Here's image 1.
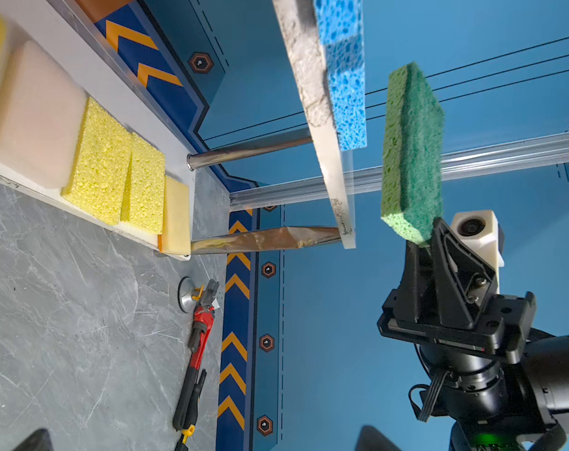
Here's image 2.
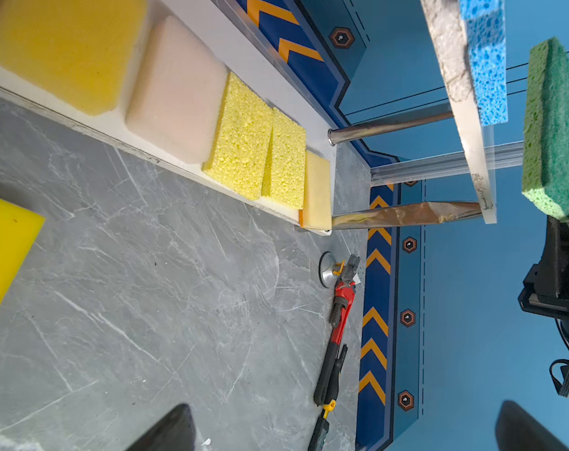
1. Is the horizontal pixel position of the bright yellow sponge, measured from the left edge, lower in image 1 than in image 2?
yes
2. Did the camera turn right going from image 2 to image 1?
yes
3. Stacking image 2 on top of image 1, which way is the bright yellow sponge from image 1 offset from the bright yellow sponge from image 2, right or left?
left
